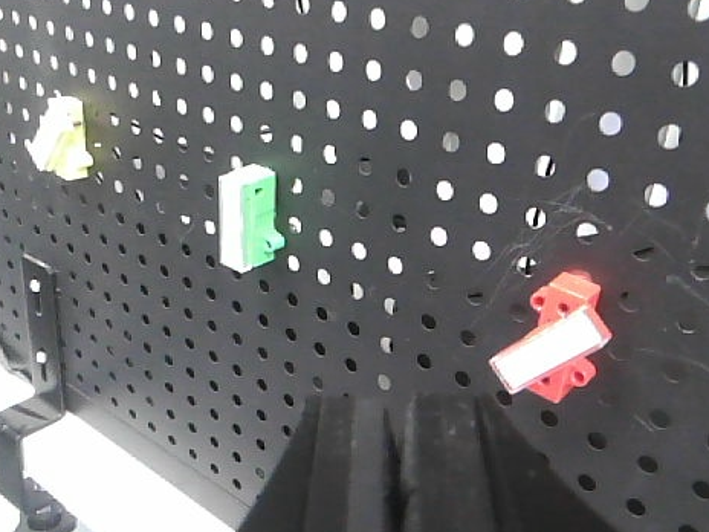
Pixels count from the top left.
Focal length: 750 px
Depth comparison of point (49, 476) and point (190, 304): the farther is point (49, 476).
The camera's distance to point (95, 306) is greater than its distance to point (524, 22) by 19.0 cm.
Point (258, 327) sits 32.1 cm from the camera.
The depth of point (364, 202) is 26.9 cm.
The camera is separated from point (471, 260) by 24.6 cm.
